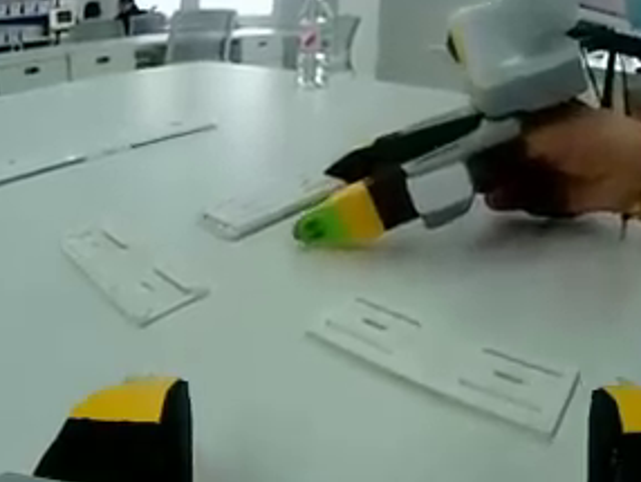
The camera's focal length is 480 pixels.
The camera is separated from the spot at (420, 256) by 260 millimeters.
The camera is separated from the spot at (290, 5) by 4137 millimeters.
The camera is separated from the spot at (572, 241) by 272 millimeters.
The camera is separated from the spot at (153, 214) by 307 millimeters.
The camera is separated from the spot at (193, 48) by 2382 millimeters.
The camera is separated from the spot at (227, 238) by 278 millimeters.
